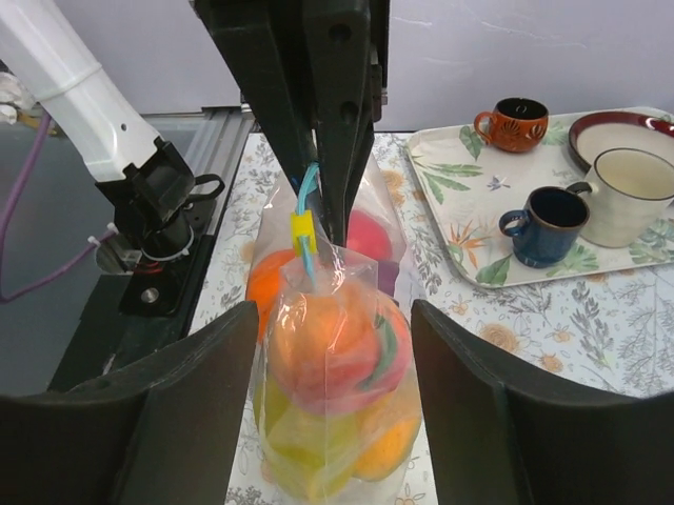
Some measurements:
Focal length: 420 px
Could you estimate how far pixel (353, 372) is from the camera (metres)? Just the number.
0.179

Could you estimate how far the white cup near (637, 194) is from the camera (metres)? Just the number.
0.465

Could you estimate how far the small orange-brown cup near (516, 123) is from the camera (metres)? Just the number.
0.578

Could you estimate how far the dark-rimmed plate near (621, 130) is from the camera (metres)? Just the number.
0.636

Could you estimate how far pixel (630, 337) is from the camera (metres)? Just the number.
0.434

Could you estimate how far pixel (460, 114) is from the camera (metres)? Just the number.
0.721

